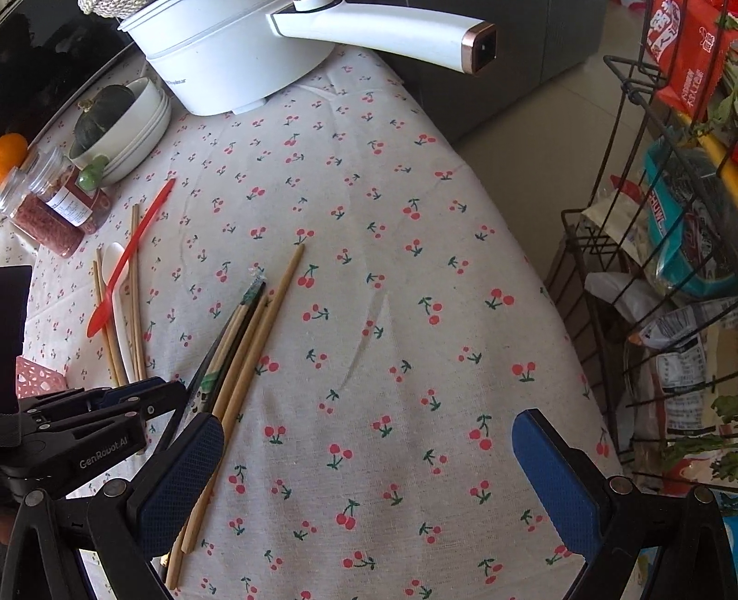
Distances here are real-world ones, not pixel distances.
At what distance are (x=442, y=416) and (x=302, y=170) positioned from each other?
8.86 inches

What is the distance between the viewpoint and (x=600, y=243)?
0.907 ft

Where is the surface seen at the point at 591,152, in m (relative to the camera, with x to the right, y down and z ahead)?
(0.511, -0.367, 0.608)

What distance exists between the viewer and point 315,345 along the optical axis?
0.213 metres

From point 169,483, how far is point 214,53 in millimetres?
362

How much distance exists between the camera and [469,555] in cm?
14.6

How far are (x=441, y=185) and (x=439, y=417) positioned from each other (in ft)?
0.534

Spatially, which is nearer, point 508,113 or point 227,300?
point 227,300

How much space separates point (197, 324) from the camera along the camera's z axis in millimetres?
239

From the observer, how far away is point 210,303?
244 mm

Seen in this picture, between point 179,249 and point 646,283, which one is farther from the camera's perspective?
point 179,249

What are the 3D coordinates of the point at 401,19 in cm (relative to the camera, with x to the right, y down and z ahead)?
(2.1, -20.3, 17.4)

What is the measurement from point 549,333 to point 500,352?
0.108 ft

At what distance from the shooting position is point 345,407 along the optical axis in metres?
0.194

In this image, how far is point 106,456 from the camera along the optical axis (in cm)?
11.2

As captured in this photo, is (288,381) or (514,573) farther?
(288,381)

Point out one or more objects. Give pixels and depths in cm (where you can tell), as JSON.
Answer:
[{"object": "wire rack", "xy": [646, 240]}, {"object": "white pot", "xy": [222, 60], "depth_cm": 25.4}, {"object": "wooden chopsticks", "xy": [258, 342], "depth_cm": 21.8}]

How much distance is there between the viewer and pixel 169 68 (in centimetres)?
25.0
